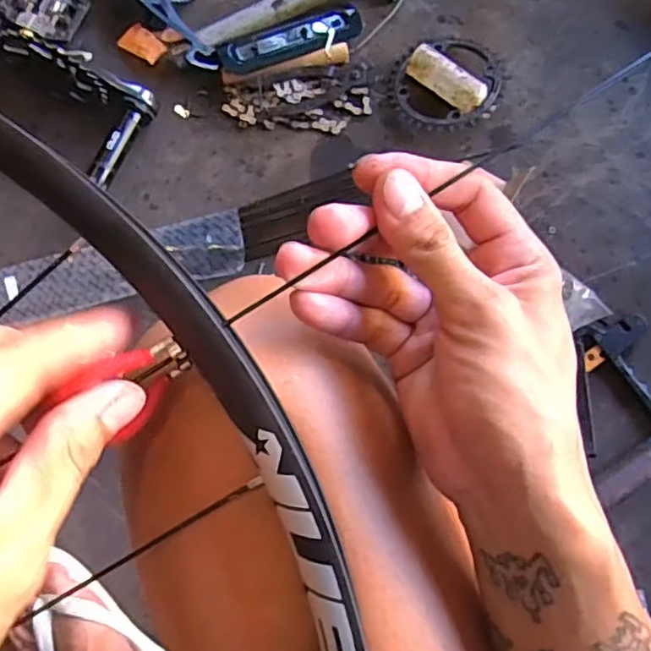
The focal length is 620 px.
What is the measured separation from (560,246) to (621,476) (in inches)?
10.37

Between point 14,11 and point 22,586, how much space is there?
817 millimetres

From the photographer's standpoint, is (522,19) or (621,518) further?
(522,19)

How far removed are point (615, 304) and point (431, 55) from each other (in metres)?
0.358

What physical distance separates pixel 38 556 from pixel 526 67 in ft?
2.505

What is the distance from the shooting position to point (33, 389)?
0.188m

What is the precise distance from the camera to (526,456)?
222 mm

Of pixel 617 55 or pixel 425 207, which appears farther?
pixel 617 55

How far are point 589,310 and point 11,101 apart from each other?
0.747 metres

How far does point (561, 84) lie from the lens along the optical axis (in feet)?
2.475

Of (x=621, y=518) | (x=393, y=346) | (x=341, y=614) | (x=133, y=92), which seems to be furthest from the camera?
(x=133, y=92)

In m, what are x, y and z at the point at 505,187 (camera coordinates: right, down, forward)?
(0.215, -0.165, 0.746)

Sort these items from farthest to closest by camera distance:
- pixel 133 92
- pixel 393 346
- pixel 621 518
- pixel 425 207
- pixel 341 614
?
pixel 133 92 → pixel 621 518 → pixel 393 346 → pixel 425 207 → pixel 341 614

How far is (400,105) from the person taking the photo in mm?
753

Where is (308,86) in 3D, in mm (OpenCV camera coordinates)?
(-21, -290, 756)

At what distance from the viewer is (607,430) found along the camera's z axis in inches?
26.67

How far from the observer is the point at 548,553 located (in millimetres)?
231

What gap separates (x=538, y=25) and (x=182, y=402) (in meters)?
0.728

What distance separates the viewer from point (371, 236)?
24.5cm

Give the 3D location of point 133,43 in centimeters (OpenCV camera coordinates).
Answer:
(-24.1, -35.4, 78.2)

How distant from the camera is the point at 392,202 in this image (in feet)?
0.772

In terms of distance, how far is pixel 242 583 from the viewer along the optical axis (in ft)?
0.790

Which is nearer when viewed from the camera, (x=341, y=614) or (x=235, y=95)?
(x=341, y=614)
